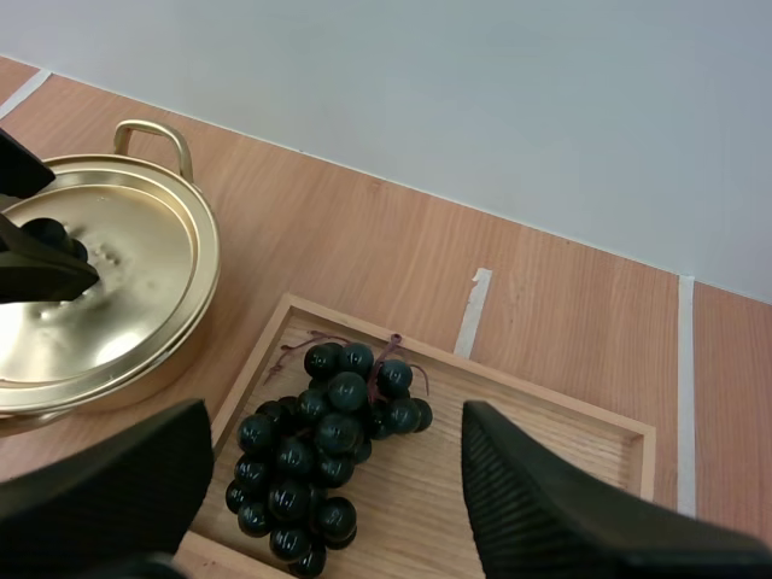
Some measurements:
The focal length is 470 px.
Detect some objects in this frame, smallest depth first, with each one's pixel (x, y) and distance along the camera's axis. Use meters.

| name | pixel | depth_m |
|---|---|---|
| dark grape bunch | [299, 449] | 0.243 |
| wooden tray | [413, 518] | 0.274 |
| gold metal pot | [150, 235] | 0.281 |

